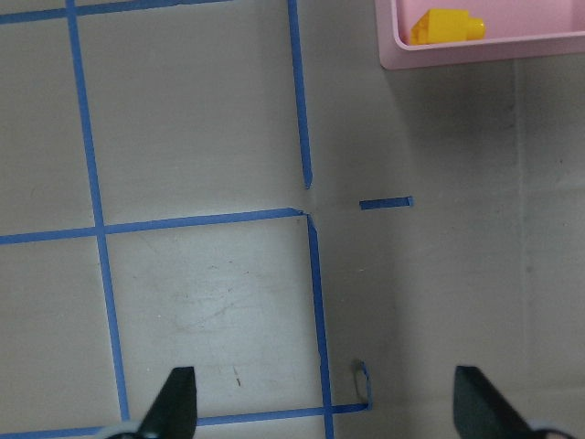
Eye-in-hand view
**What depth does the camera see the point at [207, 289] at? A rough figure will do.**
It's about 19 in away.

**What depth does the camera see the point at [225, 276] at? A rough figure will do.**
It's about 19 in away.

**What depth does the camera see the point at [15, 117] at? A rough figure will do.**
It's about 18 in away.

